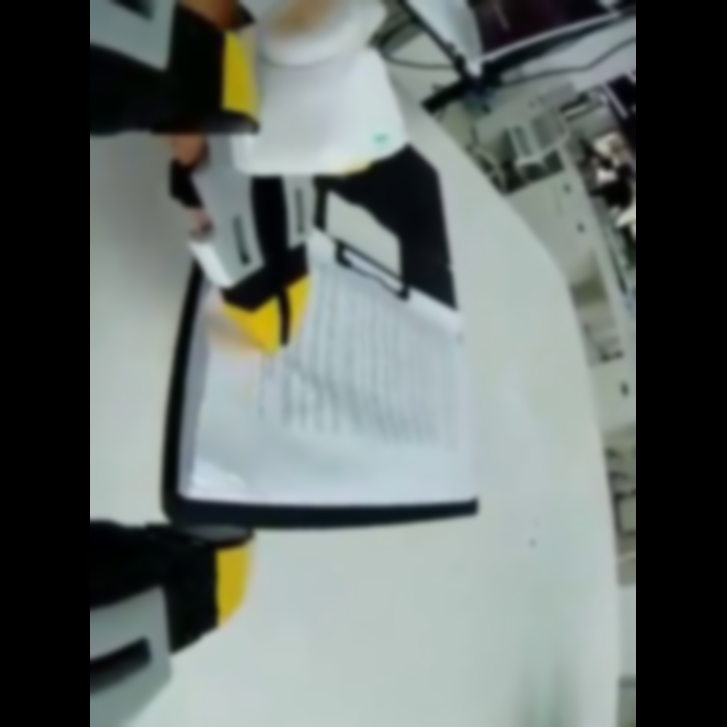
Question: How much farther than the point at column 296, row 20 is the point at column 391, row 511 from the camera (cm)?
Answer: 21.5 centimetres

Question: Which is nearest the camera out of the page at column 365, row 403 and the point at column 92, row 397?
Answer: The point at column 92, row 397

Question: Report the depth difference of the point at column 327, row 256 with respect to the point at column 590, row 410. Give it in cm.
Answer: -59.8 centimetres

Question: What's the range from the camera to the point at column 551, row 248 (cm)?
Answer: 243.8 centimetres

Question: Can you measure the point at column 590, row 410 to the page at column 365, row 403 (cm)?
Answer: 84.1 centimetres

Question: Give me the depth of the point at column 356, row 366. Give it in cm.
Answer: 31.3 centimetres

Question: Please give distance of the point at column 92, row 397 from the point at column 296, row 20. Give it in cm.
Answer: 18.9 centimetres

